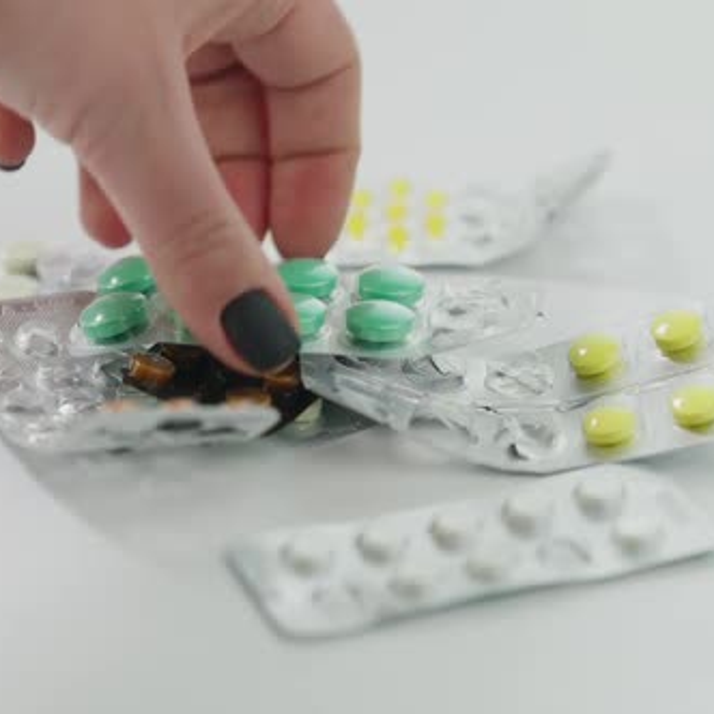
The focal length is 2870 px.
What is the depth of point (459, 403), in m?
0.595
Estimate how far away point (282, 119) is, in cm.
63.3
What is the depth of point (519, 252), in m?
0.675
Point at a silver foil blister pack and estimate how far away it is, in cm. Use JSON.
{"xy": [467, 549], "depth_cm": 55.8}
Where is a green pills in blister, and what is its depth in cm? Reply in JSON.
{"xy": [327, 310], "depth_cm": 61.1}
